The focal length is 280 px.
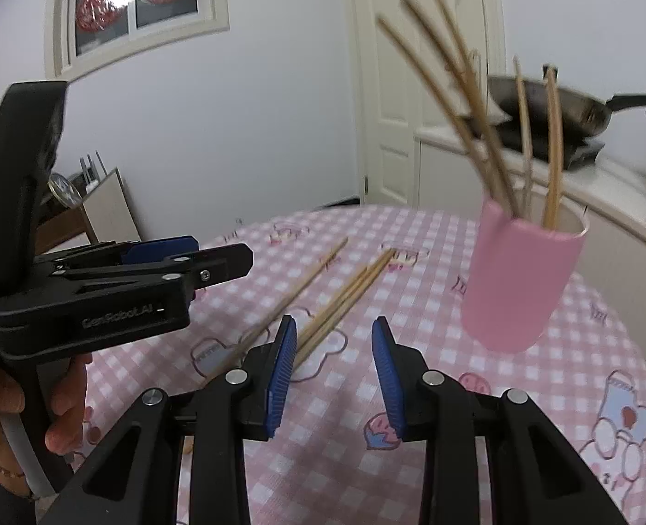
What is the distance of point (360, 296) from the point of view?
0.837 ft

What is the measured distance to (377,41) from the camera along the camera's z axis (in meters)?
1.081

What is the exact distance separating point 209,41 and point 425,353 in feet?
5.079

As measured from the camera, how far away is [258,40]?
1099 mm

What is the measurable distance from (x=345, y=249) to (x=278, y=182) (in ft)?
4.469

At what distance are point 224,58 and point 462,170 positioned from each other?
1287 millimetres

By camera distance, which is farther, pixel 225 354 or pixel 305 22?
pixel 305 22

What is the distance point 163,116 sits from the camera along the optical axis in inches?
44.03

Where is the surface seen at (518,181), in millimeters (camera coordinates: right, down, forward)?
(316, -128, 370)

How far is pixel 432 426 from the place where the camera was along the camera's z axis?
62mm

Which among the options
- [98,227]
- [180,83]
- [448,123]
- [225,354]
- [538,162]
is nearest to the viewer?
[225,354]

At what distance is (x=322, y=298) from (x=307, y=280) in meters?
0.032

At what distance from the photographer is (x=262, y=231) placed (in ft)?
1.233

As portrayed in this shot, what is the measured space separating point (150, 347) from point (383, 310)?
218 mm

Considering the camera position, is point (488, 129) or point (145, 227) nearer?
point (488, 129)

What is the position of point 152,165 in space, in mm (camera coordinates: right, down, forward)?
(-883, -489, 1215)

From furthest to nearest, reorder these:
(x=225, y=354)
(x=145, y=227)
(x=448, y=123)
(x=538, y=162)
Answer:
1. (x=145, y=227)
2. (x=448, y=123)
3. (x=538, y=162)
4. (x=225, y=354)

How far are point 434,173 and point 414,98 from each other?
30.85 inches

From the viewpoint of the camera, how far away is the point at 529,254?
5.29 inches

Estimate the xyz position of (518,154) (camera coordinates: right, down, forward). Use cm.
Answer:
(34.7, -19.0, 39.3)

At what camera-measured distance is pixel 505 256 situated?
0.149m

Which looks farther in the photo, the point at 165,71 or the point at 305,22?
the point at 305,22

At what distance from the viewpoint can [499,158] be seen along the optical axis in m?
0.130
